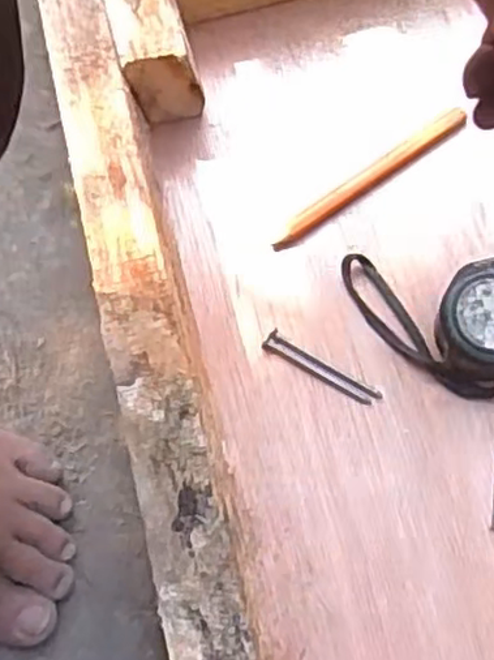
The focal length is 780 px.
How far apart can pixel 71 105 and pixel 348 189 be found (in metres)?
0.166

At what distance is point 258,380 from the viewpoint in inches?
17.44

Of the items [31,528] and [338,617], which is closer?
[338,617]

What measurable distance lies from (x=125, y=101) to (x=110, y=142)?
0.031m

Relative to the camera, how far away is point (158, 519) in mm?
372

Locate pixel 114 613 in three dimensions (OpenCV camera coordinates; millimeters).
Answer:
(-76, 168, 471)

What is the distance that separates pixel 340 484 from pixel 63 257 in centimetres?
25.9

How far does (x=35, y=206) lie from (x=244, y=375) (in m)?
0.221

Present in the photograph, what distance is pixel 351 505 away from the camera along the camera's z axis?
0.412 meters

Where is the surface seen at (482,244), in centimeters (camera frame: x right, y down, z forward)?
(14.1, -5.1, 44.8)

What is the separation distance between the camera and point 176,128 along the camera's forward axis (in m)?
0.508

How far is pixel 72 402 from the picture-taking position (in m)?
0.520

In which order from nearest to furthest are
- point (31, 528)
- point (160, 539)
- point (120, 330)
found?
point (160, 539)
point (120, 330)
point (31, 528)

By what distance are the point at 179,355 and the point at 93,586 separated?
0.565ft

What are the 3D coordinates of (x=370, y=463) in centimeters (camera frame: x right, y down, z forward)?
(6.8, 7.3, 41.7)

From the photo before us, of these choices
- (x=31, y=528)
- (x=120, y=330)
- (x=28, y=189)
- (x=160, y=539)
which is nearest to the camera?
(x=160, y=539)

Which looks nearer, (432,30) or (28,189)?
(432,30)

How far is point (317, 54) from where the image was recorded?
51.8cm

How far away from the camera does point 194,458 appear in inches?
14.95

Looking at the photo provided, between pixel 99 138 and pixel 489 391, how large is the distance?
0.257 m

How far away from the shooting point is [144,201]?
436 mm

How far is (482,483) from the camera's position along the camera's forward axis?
1.322ft

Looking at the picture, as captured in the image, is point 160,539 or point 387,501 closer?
point 160,539
